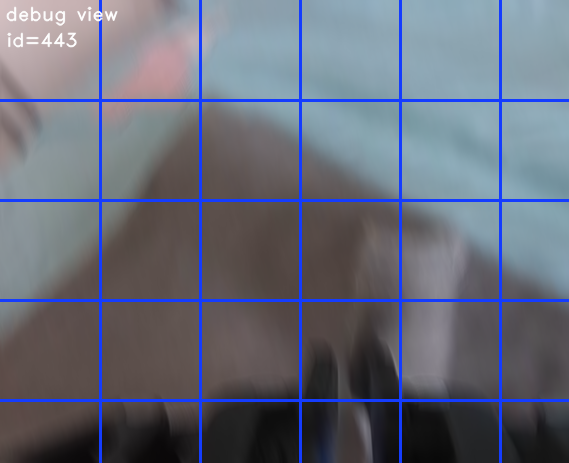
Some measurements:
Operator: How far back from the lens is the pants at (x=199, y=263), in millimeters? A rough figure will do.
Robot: Close to 290 mm.
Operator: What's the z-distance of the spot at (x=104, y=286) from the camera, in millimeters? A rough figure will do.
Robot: The spot at (x=104, y=286) sits about 311 mm away.
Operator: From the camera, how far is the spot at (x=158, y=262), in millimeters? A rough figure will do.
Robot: The camera is 303 mm from the spot at (x=158, y=262).
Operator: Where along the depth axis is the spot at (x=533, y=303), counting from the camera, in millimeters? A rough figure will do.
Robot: Approximately 201 mm.
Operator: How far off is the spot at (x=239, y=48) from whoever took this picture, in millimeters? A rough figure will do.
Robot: I'd say 435 mm.
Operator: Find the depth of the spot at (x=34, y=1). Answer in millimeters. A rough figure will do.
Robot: Depth: 1212 mm.
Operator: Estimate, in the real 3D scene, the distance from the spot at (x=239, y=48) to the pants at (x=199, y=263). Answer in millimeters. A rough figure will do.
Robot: I'd say 211 mm.
